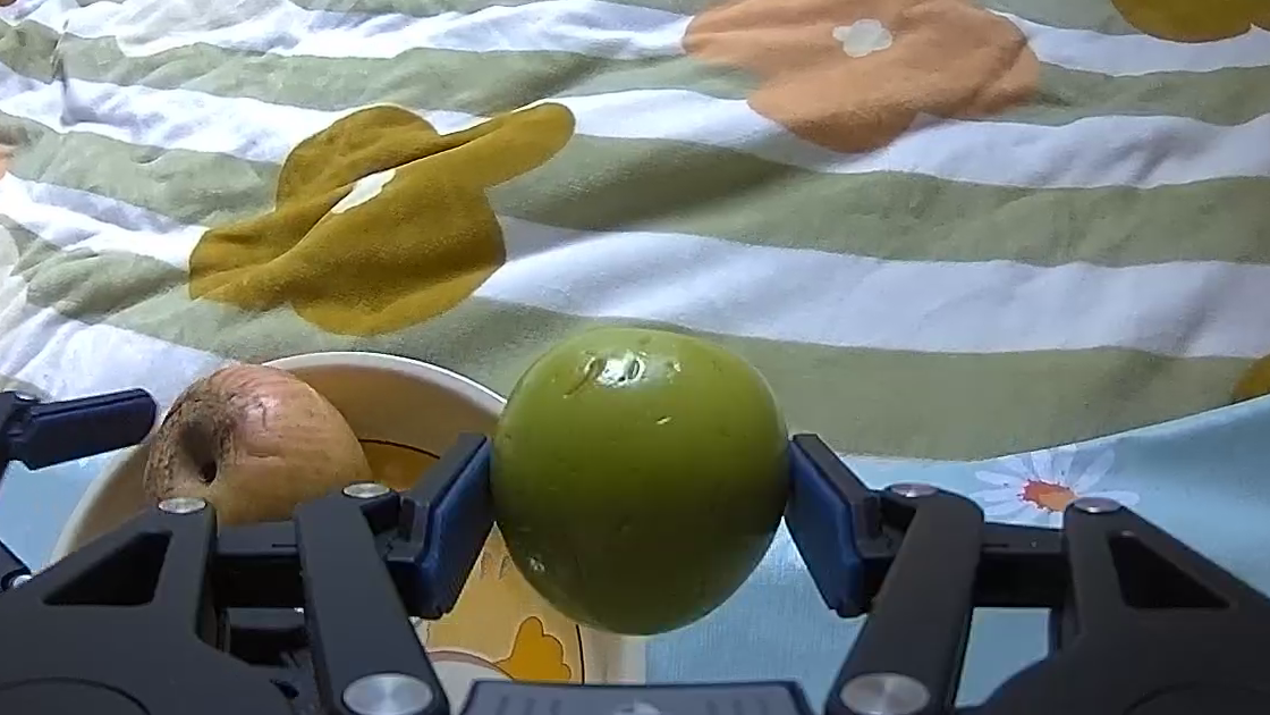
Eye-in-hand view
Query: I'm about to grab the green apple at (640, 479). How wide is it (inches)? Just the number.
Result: 1.8
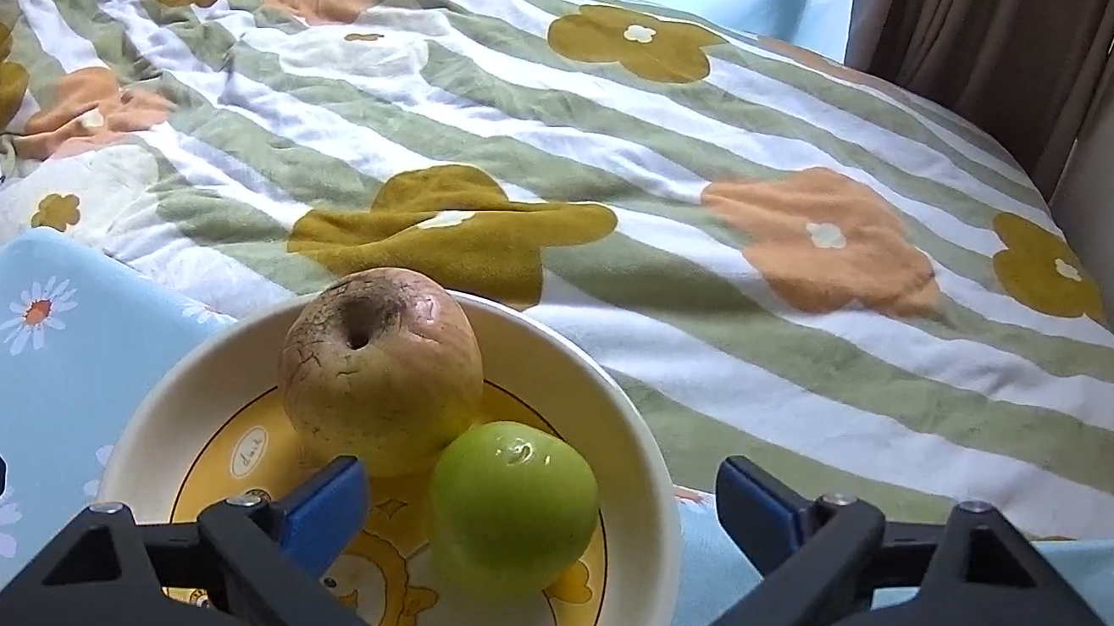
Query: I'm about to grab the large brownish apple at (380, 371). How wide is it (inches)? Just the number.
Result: 2.7
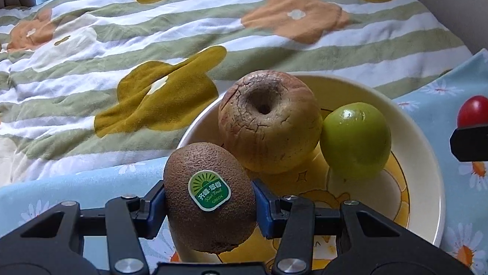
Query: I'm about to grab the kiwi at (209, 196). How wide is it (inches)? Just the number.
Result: 1.6
